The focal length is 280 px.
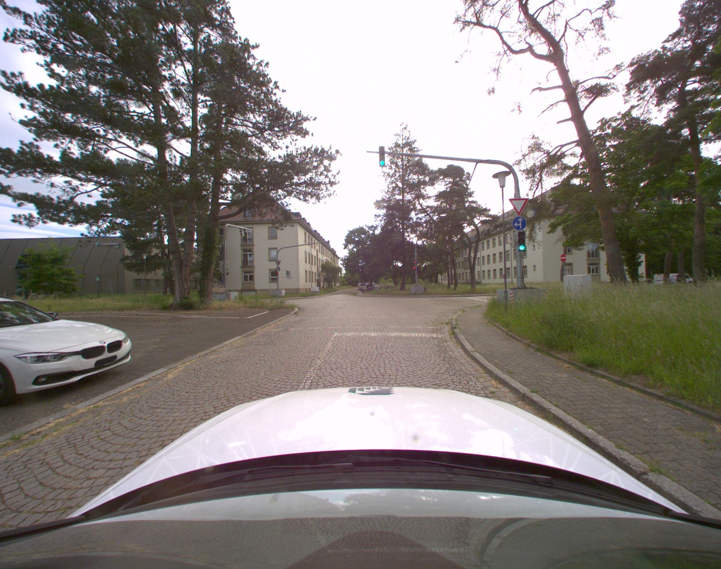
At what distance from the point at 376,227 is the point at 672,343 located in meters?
38.7

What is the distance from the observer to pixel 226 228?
45372mm

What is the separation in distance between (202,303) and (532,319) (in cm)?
1838

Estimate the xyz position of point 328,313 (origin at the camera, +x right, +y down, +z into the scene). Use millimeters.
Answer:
(-1603, 1489, 14160)

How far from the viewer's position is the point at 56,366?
4.06 m

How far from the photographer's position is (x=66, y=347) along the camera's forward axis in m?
4.23

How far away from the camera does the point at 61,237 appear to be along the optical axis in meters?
45.9

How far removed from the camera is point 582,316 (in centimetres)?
583

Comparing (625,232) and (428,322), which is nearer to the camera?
(428,322)

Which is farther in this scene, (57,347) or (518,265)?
(518,265)

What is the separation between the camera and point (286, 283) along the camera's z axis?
4517cm

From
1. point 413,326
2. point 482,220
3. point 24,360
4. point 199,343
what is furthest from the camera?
point 482,220

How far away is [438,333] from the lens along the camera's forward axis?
8.44 meters

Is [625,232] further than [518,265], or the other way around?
[518,265]

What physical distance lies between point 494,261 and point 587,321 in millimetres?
62563

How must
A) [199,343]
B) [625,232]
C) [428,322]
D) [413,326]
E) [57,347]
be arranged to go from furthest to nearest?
[625,232]
[428,322]
[413,326]
[199,343]
[57,347]

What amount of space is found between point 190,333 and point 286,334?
328 cm

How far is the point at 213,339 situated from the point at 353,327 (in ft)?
14.1

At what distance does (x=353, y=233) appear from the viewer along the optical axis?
54.9m

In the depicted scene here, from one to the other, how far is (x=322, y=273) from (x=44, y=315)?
60.3 m

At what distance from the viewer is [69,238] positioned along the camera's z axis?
46.0m

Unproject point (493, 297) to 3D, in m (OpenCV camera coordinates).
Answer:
(5.88, 0.57, 12.00)

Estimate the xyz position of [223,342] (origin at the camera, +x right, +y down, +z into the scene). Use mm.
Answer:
(-3892, 1644, 7992)
